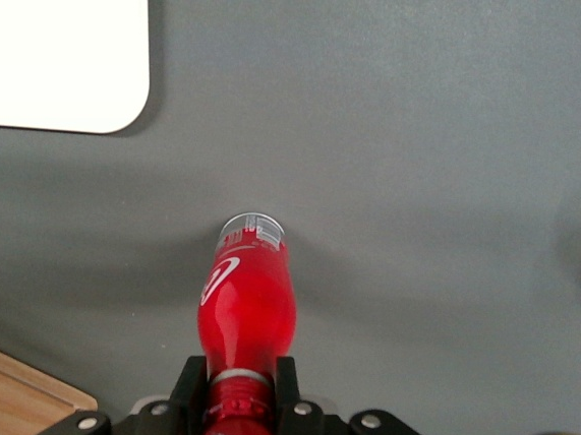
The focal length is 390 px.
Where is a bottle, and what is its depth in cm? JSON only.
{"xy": [247, 305], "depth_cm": 18.0}
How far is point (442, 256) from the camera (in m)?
0.31
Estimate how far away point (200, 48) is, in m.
0.25
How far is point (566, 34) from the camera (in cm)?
25.3
